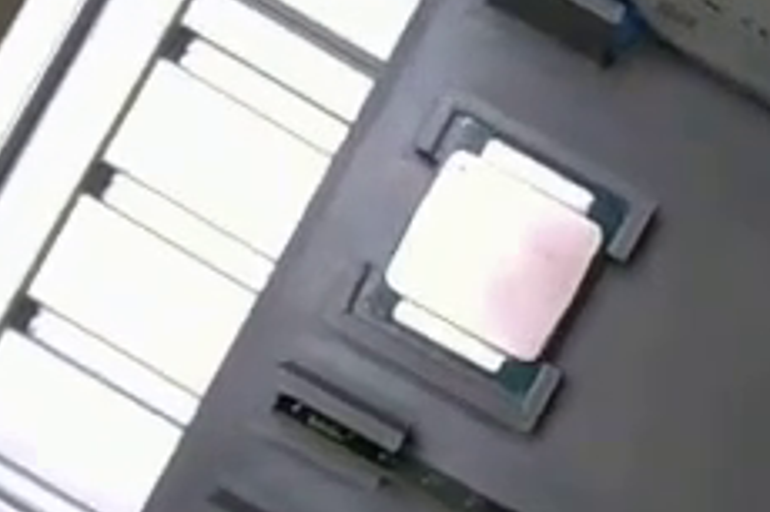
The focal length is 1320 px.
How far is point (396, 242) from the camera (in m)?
0.318
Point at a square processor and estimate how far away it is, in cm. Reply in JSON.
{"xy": [500, 249], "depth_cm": 31.2}
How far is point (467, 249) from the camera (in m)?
0.312
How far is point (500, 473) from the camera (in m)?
0.327
